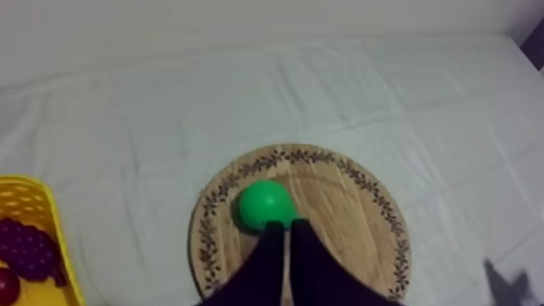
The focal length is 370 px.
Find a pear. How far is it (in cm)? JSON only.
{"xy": [266, 205], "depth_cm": 46.4}
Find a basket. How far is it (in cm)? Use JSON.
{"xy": [30, 193], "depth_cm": 36.6}
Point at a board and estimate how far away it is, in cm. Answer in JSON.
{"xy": [349, 228], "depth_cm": 51.9}
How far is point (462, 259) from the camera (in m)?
0.528
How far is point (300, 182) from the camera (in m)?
0.542
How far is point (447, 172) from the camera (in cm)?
61.9
